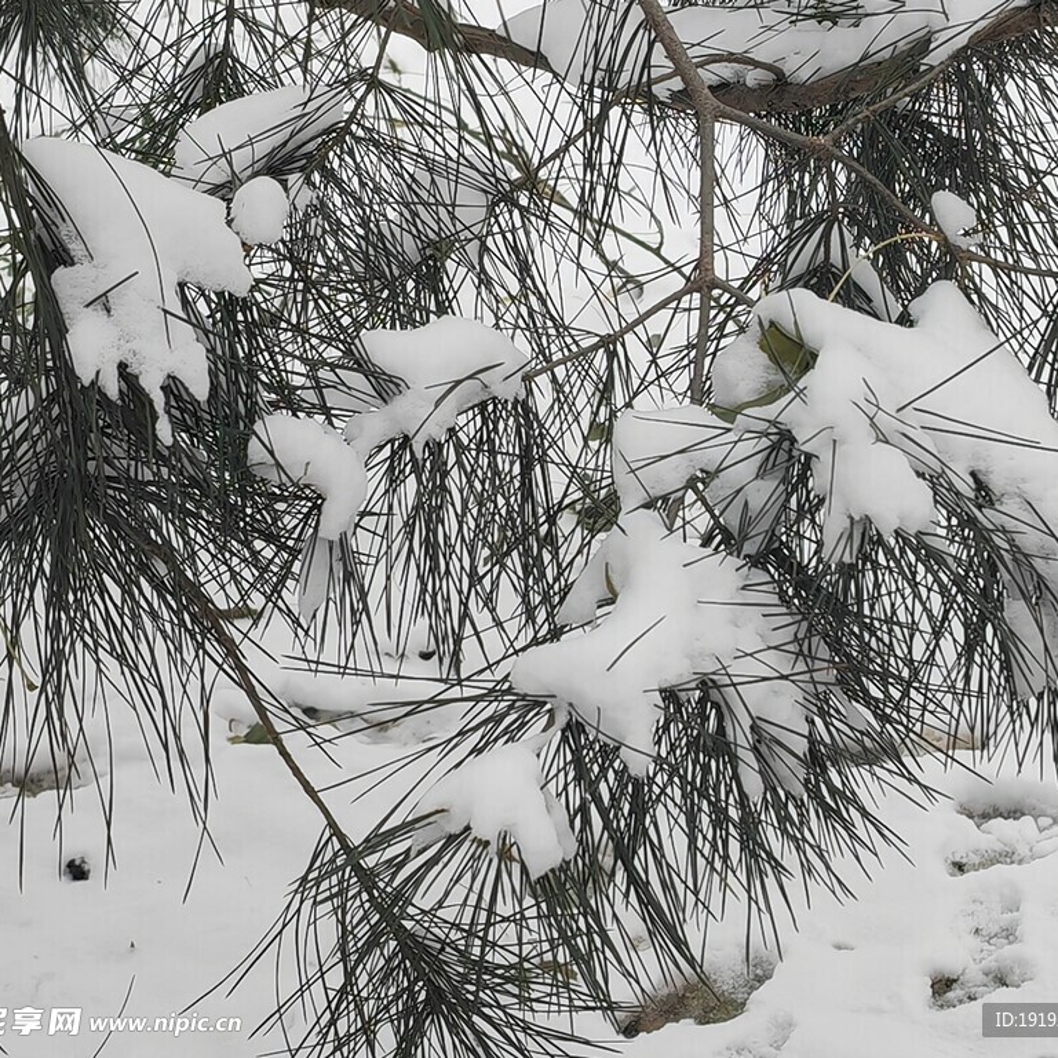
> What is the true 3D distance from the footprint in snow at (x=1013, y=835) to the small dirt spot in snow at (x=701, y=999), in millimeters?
About 468 mm, straight-line.
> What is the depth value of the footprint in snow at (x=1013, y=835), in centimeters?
Close to 235.9 cm.
